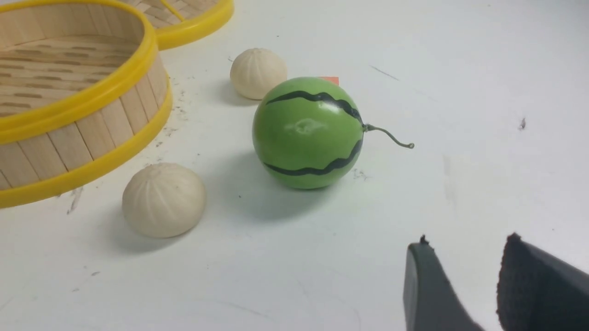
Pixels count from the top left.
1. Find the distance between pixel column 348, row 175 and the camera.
~313 millimeters.
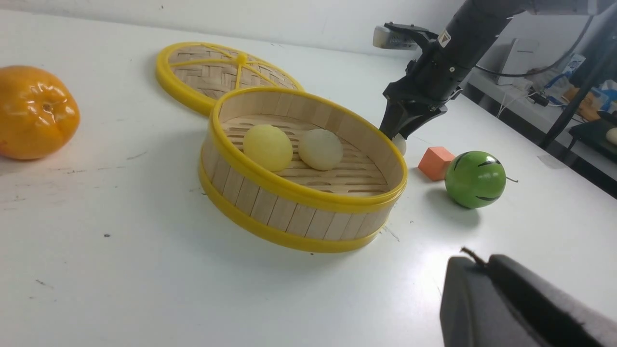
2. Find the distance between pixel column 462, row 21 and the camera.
~480 millimeters.
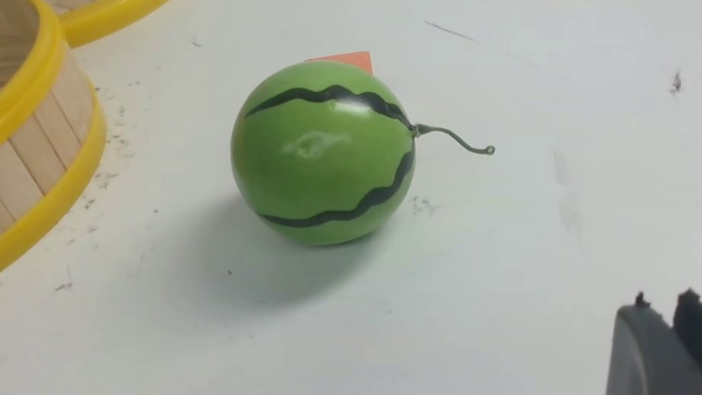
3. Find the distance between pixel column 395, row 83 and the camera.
~387 millimeters.
